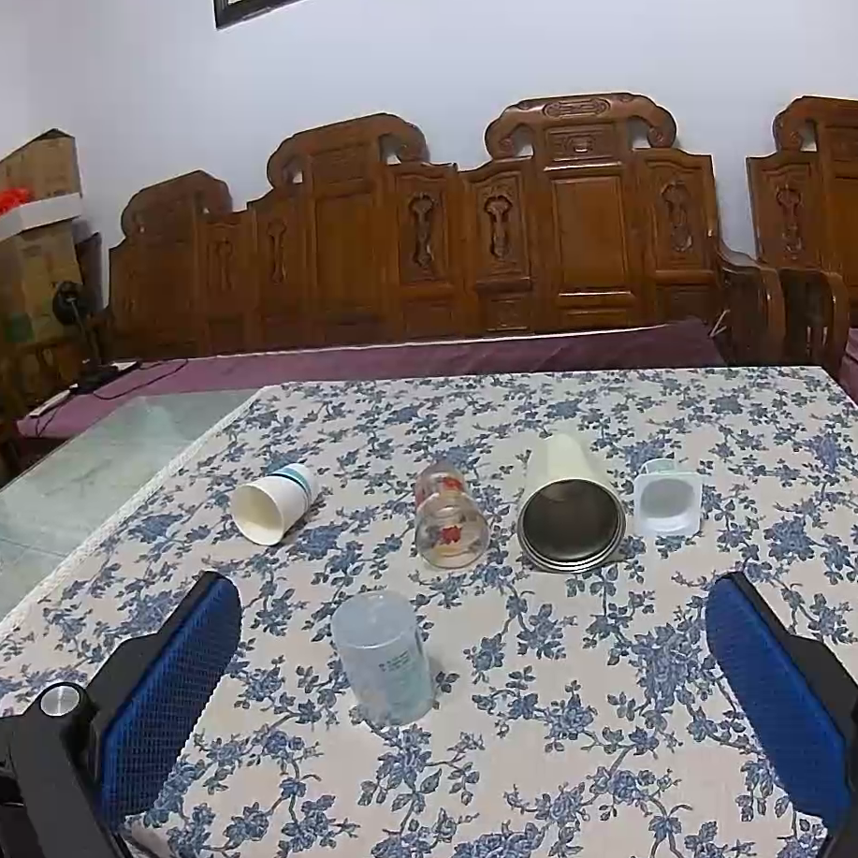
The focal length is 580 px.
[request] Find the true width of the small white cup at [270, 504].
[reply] 2.3 in
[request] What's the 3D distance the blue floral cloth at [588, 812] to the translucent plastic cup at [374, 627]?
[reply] 6.9 in
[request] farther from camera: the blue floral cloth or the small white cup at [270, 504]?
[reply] The small white cup
